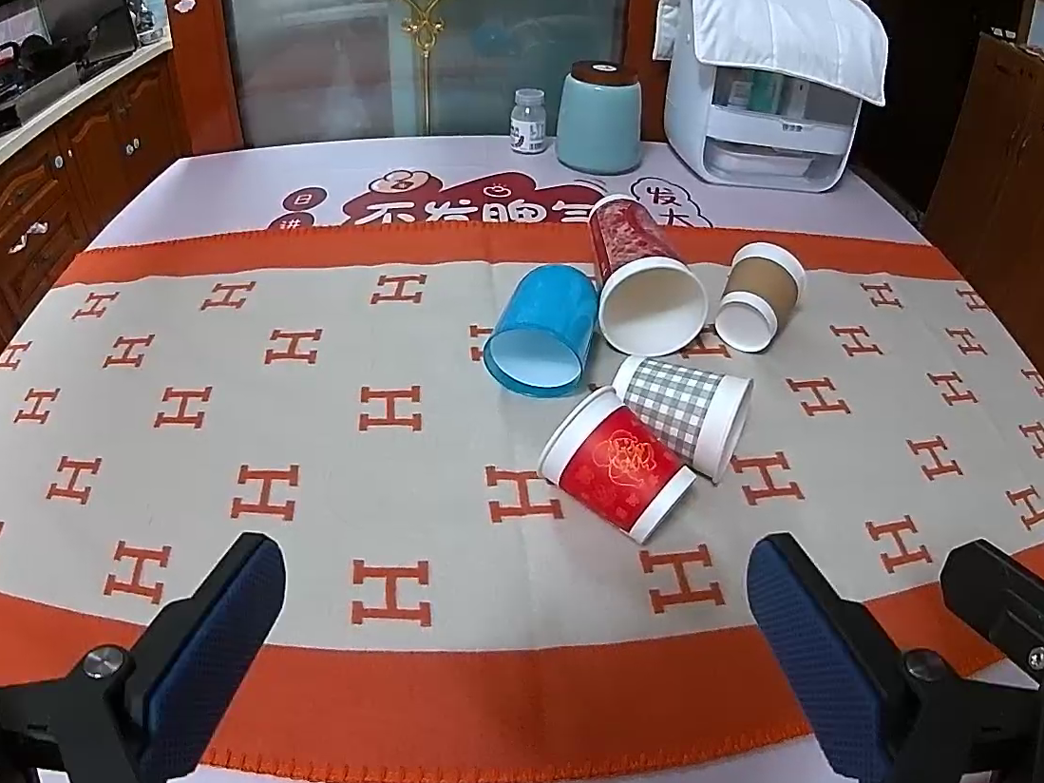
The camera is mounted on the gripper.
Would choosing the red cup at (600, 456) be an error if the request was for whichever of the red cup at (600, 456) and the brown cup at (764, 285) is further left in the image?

no

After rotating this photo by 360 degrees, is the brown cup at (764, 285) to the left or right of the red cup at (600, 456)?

right

